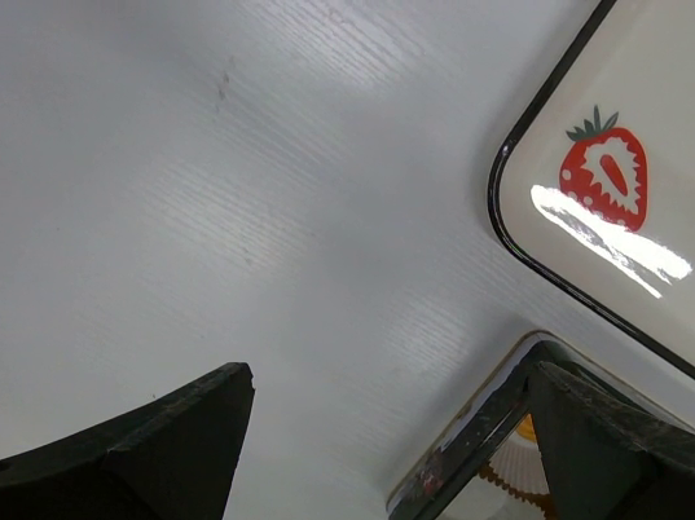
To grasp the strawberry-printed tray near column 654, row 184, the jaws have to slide right.
